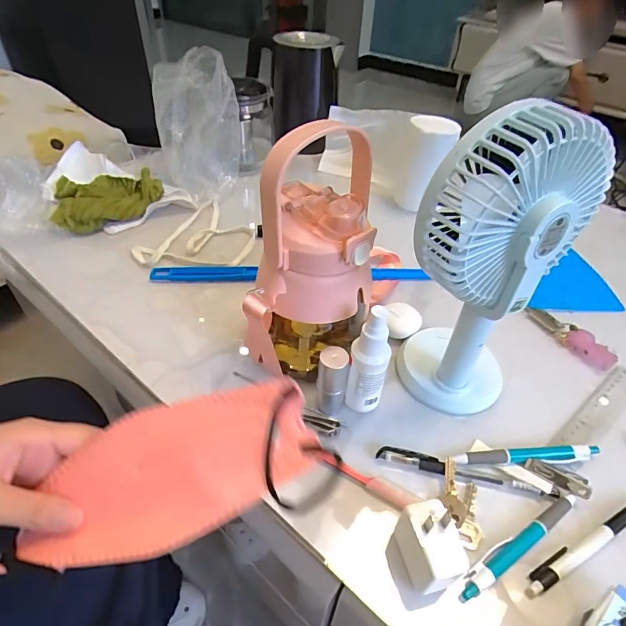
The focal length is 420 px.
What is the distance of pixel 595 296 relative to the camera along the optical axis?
527mm

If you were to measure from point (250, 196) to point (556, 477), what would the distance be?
25.29 inches

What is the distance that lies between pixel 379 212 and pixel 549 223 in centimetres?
39.0

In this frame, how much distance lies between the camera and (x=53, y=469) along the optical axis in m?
0.26

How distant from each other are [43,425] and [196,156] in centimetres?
52.3

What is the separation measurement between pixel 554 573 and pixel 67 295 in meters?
0.54

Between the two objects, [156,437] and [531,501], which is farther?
[531,501]

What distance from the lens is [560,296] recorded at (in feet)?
1.72

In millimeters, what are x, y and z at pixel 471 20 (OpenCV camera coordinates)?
(878, -1625, 2340)

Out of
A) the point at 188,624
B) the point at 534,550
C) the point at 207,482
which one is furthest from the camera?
the point at 188,624

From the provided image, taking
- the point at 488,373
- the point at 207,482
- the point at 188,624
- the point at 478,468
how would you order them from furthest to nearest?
the point at 188,624 → the point at 488,373 → the point at 478,468 → the point at 207,482

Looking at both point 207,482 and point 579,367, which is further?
point 579,367

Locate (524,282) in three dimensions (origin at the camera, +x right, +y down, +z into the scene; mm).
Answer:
(147, -21, 294)

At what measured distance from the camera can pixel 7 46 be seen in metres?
1.44

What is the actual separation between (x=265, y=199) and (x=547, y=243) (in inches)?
7.43

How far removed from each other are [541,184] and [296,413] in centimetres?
19.6

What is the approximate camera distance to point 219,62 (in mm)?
562

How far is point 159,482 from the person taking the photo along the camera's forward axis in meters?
0.24

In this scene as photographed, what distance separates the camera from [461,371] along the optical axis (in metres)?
0.38

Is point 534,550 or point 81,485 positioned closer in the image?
point 81,485

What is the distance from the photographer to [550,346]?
1.538 feet

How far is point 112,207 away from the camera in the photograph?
2.055 ft

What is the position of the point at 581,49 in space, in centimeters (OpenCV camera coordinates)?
(120.8, -118.5, 189.5)
